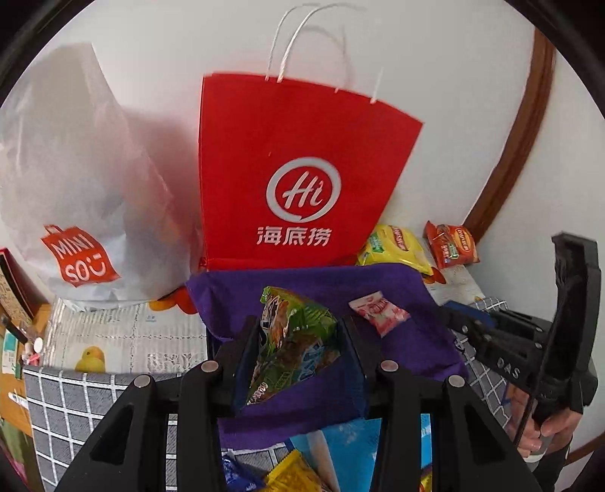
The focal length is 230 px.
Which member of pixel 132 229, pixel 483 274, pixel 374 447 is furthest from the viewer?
pixel 483 274

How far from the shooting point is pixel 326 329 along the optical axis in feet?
0.366

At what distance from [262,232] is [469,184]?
21.72 inches

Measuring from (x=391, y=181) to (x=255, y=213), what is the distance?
16.8 centimetres

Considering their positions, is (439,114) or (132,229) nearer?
(132,229)

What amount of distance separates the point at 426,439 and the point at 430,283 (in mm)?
335

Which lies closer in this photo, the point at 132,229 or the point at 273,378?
the point at 273,378

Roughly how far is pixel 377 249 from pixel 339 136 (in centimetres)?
23.1

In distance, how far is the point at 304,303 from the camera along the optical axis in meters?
0.115

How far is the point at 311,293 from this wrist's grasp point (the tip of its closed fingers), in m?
0.208

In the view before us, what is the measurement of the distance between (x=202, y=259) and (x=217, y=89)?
24.4 centimetres

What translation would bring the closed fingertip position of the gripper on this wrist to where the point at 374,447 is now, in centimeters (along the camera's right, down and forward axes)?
(7.0, 13.4, 2.5)

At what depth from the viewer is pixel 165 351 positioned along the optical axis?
9.26 inches

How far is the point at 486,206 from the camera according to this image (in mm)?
494

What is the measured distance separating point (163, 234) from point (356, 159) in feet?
0.756

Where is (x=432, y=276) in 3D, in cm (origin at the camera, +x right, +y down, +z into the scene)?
(29.1, 2.9, 44.9)

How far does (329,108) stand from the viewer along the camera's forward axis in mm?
180

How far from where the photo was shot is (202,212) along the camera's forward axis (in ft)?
0.776

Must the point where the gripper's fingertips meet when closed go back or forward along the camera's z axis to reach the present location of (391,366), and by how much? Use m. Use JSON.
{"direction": "back", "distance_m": 0.058}

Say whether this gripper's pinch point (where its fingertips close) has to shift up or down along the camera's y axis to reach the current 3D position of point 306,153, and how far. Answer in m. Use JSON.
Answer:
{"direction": "up", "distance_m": 0.143}

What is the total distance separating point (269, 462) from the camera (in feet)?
0.569

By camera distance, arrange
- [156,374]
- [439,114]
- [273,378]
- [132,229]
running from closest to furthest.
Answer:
[273,378], [132,229], [156,374], [439,114]

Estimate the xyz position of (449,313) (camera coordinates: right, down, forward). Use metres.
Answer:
(0.134, 0.045, 0.172)

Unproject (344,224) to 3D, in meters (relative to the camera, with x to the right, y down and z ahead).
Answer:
(0.059, -0.050, 0.298)

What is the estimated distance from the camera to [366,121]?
19.4cm

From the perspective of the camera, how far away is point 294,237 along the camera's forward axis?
0.975 ft

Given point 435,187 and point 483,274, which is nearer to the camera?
point 435,187
